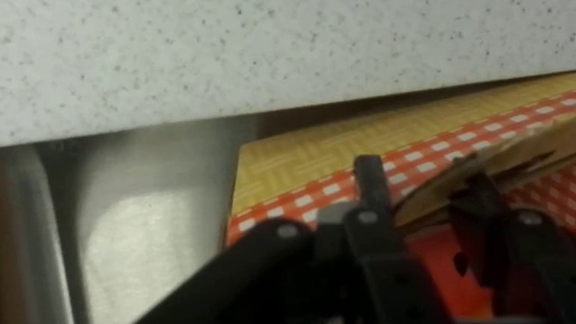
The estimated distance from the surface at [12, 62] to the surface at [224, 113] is 0.081m.
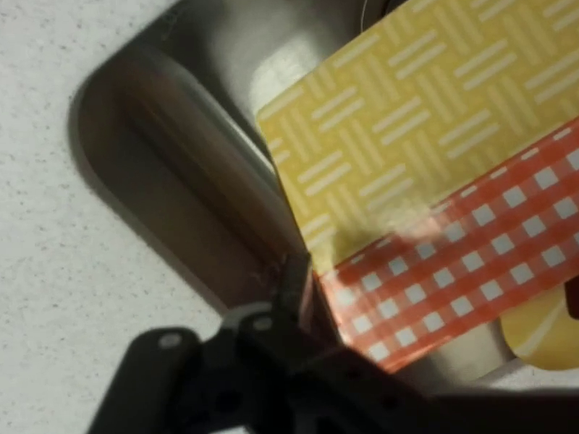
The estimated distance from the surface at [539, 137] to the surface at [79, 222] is 0.221m.
